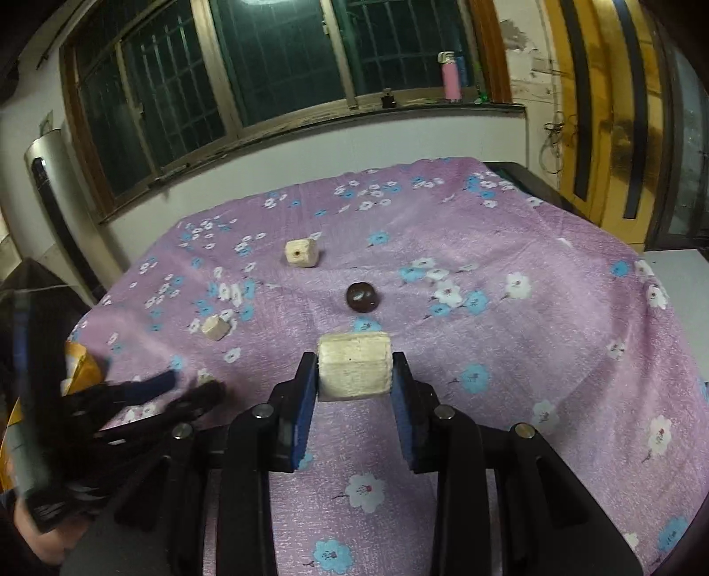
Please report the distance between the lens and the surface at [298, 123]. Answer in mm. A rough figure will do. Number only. 1080
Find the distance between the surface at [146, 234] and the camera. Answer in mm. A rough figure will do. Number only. 1441
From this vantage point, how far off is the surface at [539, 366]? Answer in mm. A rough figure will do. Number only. 149
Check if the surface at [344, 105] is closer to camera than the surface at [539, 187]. no
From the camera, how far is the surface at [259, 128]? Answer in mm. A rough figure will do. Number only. 1145
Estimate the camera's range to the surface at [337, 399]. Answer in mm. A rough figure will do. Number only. 113
